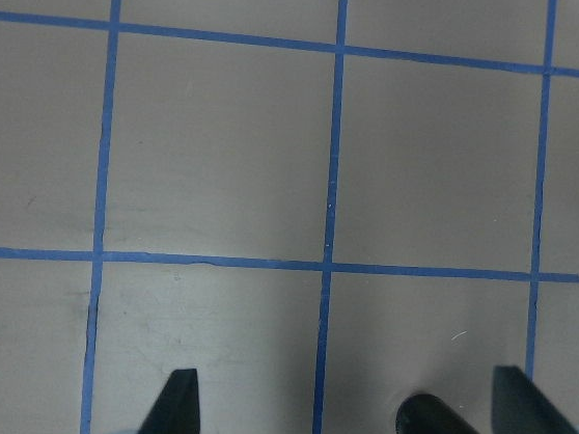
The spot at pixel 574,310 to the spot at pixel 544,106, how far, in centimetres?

23.9

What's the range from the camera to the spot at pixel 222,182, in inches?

20.2

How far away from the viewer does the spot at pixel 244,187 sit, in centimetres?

51.5

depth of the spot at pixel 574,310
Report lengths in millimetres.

546

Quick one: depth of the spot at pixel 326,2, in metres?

0.518

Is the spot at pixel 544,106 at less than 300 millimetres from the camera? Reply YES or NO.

NO

